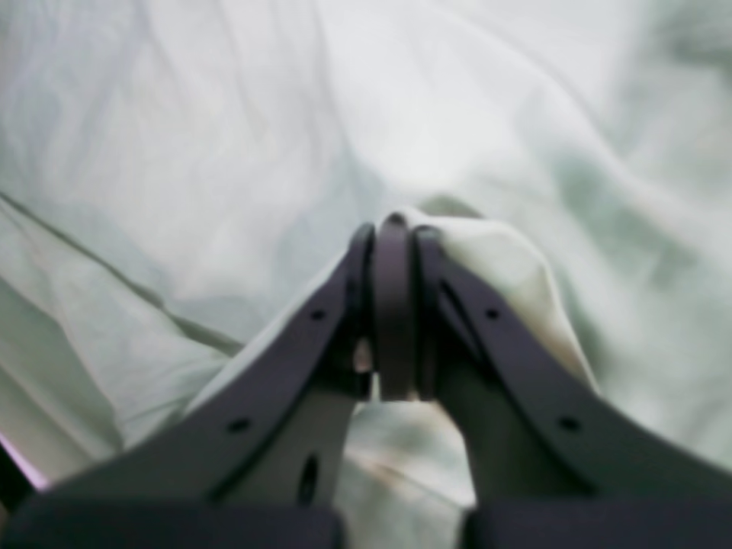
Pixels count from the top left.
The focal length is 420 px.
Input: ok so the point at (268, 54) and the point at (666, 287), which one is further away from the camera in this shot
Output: The point at (268, 54).
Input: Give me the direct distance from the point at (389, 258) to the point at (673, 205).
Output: Approx. 11.1 cm.
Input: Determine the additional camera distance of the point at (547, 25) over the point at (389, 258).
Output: Approx. 5.9 cm.
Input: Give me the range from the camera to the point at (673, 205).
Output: Approx. 13.6 cm.
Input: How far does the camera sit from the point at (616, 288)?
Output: Approx. 14.2 cm.
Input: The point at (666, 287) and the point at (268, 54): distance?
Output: Approx. 20.3 cm.
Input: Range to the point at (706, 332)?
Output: Approx. 13.3 cm.
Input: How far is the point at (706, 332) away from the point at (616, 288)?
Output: Approx. 3.2 cm.
